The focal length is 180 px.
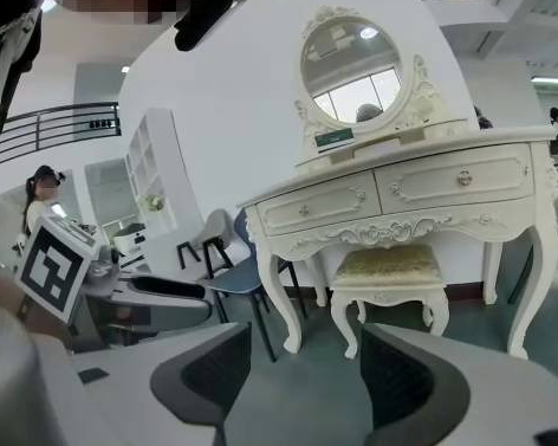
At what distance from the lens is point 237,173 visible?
3.433ft

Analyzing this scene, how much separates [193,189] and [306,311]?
3.866ft

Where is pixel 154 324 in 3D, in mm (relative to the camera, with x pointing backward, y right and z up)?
(-126, -109, -83)

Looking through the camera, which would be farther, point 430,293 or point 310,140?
point 310,140

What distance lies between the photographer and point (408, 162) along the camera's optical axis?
314 millimetres

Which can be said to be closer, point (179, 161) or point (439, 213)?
point (439, 213)

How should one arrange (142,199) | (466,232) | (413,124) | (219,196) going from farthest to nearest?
1. (142,199)
2. (219,196)
3. (413,124)
4. (466,232)

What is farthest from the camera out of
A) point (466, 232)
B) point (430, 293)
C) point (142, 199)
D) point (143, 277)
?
point (142, 199)

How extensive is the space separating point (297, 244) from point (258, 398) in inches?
24.82

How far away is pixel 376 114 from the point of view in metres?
0.59

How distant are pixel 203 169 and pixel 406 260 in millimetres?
1270

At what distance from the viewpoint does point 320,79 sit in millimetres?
671

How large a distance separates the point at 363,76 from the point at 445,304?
2.875ft

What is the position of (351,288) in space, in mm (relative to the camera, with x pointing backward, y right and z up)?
(-475, 211, -192)

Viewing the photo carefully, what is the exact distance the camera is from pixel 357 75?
0.59 metres

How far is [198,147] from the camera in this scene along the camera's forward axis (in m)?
1.18

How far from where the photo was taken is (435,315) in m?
0.34

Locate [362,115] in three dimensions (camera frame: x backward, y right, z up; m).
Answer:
(-0.628, 0.328, 0.451)

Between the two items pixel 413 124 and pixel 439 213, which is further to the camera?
pixel 413 124

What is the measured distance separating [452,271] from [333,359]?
653 mm

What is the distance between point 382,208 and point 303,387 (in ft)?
2.25

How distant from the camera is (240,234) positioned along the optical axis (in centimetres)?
104.2

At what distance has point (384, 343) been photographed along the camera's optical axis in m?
0.06
